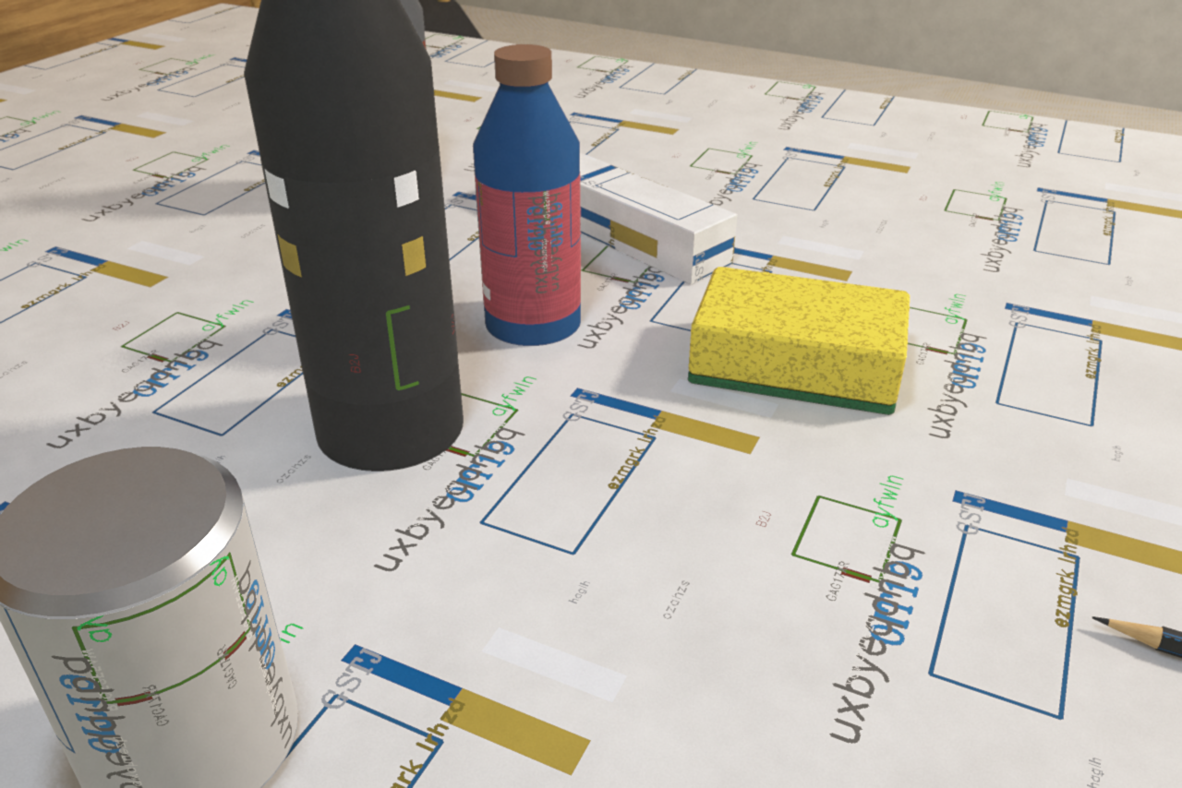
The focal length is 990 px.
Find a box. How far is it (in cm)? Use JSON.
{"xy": [654, 221], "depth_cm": 64.5}
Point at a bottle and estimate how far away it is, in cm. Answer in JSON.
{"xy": [528, 204], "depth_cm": 53.1}
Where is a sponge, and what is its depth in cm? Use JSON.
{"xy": [801, 340], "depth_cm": 51.6}
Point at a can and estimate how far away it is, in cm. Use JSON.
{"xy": [148, 622], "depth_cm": 27.8}
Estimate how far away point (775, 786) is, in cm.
34.5
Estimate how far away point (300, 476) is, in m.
0.484
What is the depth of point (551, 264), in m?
0.555
